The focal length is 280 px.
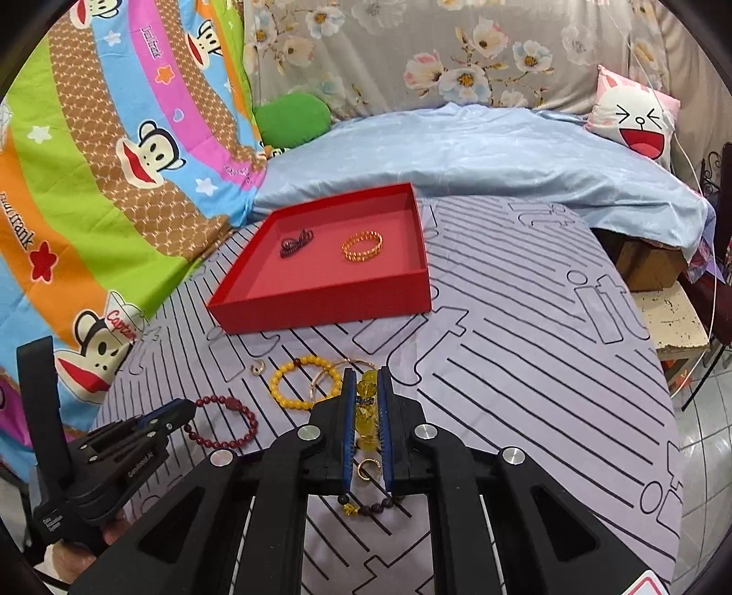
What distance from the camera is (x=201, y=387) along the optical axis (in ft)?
0.88

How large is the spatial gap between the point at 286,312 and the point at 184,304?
254 mm

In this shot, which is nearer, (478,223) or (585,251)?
(585,251)

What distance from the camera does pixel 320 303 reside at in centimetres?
26.6

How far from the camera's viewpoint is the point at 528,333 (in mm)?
223

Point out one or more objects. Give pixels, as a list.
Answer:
- yellow bead strand [367, 412]

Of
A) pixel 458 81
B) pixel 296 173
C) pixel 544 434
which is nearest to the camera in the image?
pixel 544 434

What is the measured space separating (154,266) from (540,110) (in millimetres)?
1430

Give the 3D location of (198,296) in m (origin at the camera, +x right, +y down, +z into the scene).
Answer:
(-0.275, -0.019, 0.403)

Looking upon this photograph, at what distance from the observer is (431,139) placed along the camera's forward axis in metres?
0.66

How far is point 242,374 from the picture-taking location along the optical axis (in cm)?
26.9

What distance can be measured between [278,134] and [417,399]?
114.7 cm

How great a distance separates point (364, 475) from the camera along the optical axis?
17.5 cm

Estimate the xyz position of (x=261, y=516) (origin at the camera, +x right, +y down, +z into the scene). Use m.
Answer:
(-0.023, 0.045, 0.046)

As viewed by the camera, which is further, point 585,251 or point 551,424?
point 585,251

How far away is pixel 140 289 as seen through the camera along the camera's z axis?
1.304 ft

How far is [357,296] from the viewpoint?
0.842ft

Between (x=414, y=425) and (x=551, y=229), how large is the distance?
14.53 inches
